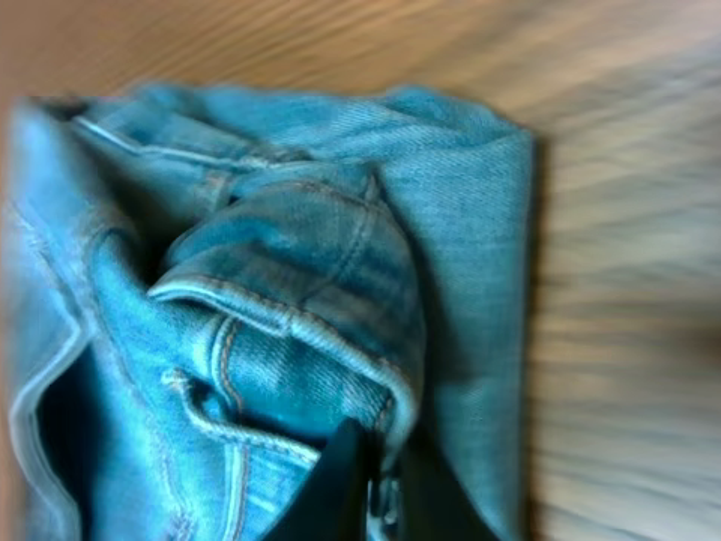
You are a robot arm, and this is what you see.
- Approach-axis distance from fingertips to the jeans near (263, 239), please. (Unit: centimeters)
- 4.8 cm along the approach axis.
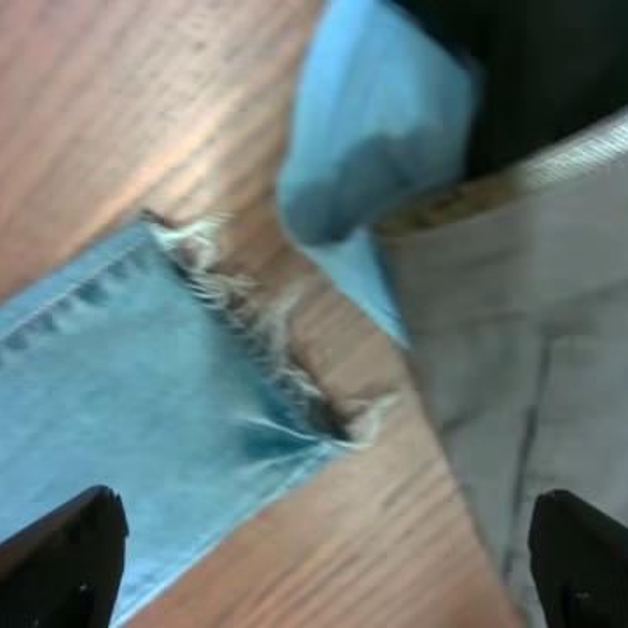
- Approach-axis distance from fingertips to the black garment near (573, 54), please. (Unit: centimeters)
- 11.5 cm along the approach axis.
